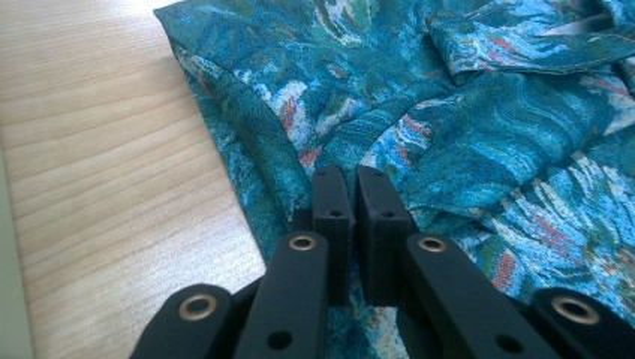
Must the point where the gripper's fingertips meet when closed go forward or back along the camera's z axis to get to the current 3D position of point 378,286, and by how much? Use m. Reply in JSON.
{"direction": "back", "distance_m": 0.035}

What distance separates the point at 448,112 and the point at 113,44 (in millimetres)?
158

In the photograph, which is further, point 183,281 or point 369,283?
point 183,281

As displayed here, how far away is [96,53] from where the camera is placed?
0.15 meters

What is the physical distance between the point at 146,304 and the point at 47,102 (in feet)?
0.32

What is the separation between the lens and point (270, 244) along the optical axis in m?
0.10

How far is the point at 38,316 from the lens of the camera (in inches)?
3.57

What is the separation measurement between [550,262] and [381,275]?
6.0cm

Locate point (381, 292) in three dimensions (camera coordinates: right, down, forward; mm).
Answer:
(16, 27, 79)

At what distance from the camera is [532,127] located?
13.4cm

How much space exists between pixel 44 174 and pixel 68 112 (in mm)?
29

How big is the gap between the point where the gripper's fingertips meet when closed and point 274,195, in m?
0.03

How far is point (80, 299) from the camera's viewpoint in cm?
9.4

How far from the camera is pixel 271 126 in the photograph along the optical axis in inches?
4.39

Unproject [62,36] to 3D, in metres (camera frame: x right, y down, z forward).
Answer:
(-0.120, -0.068, 0.152)

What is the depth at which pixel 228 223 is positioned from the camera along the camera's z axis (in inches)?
4.44

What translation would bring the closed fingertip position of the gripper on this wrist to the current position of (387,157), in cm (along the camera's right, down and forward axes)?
(1.5, -1.5, 0.1)

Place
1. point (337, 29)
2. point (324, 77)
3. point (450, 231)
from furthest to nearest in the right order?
point (337, 29) > point (324, 77) > point (450, 231)

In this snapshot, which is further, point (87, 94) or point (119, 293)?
point (87, 94)

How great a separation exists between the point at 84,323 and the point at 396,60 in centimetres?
16.6

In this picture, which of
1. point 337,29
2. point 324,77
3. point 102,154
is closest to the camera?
point 102,154

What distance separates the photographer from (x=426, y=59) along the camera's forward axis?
6.76 inches

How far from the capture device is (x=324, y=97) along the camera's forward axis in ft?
0.43

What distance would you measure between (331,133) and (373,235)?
5.5cm

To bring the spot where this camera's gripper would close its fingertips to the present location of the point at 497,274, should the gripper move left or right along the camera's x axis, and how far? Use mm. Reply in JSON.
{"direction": "right", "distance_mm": 44}

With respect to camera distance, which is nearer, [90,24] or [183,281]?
[183,281]

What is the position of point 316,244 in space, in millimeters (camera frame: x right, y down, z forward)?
(0, 14, 72)
